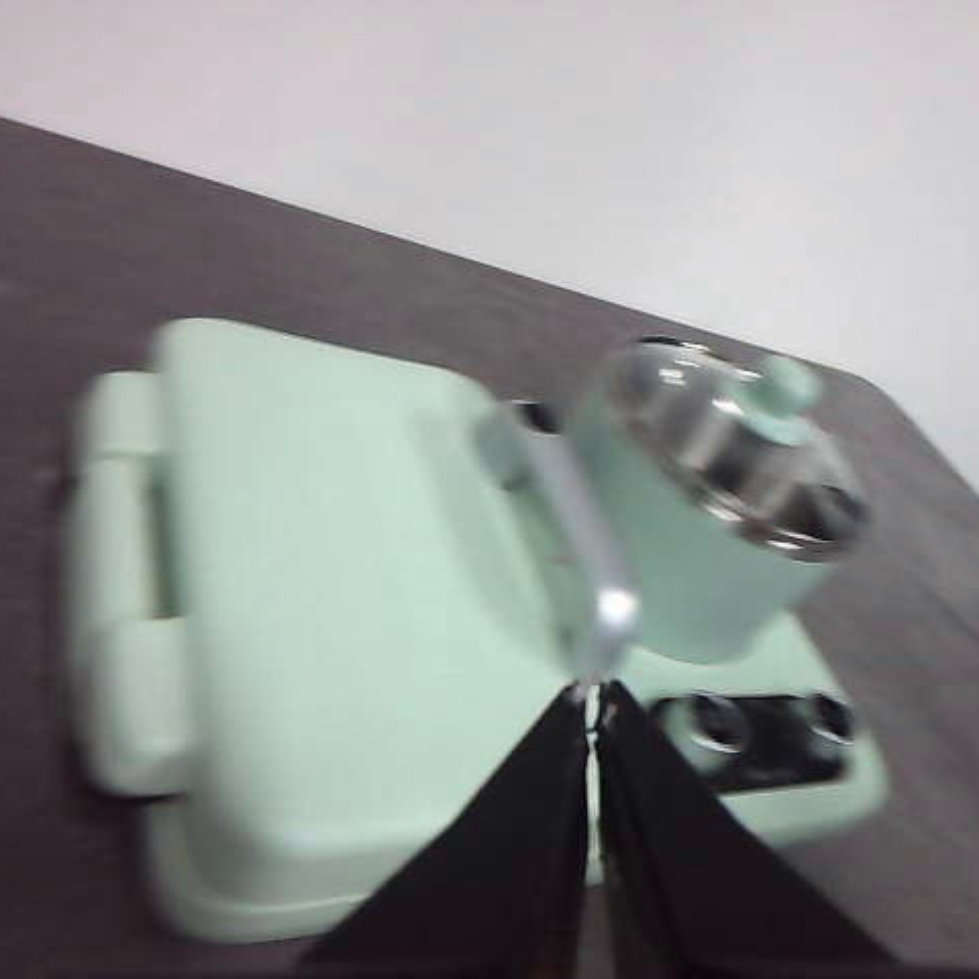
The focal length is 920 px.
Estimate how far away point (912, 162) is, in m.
0.93
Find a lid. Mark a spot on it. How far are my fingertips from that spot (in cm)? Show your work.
Where the fingertips would meet: pixel (599, 713), depth ≈ 12.3 cm
Lid: pixel (725, 427), depth ≈ 44.8 cm
Ahead = object depth − fingertip depth = 44.8 − 12.3 = 32.5 cm
Right of the fingertips ≈ 6.3 cm
Down from the fingertips ≈ -6.0 cm
Straight-line distance = √(ahead² + right² + down²) = √(32.5² + 6.3² + (-6.0)²) = 33.6 cm
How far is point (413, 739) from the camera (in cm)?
29.9
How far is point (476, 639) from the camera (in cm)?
34.4
